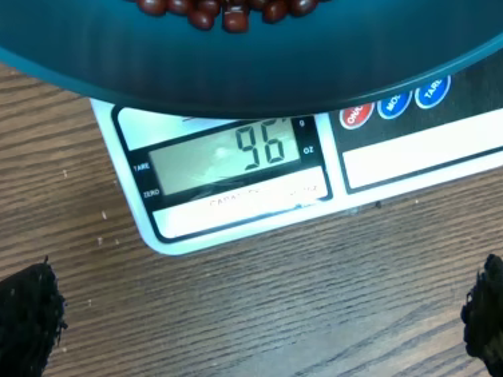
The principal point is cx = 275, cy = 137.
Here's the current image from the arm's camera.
quick one: x, y, z of the display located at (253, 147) from the camera in inches? axes x forward, y right, z down.
[6.2, -0.3, 0.1]

